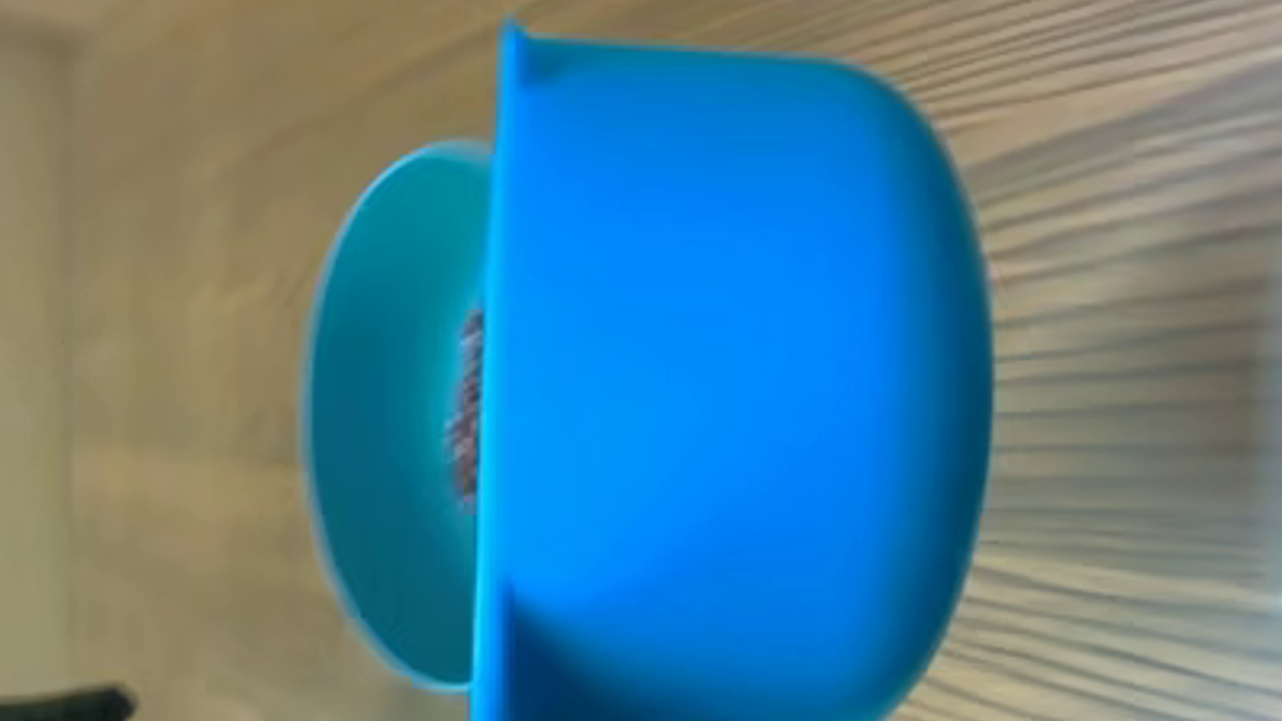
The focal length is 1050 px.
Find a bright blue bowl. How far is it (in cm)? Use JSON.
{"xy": [397, 300], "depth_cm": 38.6}
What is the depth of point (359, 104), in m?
0.557
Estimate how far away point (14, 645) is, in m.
1.012
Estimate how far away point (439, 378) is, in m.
0.405
